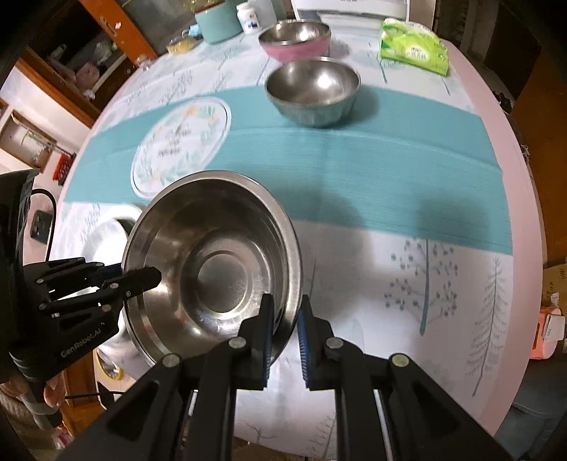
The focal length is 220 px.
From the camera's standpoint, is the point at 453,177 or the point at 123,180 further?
the point at 123,180

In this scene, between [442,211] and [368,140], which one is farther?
[368,140]

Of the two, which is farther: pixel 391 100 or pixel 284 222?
pixel 391 100

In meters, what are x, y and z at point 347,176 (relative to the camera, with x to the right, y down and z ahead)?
(0.066, -0.072, 0.214)

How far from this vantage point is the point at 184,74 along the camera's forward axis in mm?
359

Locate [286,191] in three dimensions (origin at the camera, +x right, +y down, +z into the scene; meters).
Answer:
(0.002, -0.056, 0.225)

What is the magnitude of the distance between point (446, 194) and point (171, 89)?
1.813ft

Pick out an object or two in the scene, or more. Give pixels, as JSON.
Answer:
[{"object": "white pill bottle", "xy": [250, 15]}, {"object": "teal jar", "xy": [216, 19]}]

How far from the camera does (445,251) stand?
0.572ft

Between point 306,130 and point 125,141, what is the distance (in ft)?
1.295

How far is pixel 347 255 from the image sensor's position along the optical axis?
19.6 centimetres

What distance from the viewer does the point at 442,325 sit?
159mm

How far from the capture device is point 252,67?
0.997ft

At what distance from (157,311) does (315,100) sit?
28.4 cm

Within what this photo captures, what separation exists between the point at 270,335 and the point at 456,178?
10.11 inches

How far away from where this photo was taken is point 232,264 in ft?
0.573

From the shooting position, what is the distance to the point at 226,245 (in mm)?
177

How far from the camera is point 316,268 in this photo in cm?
19.9
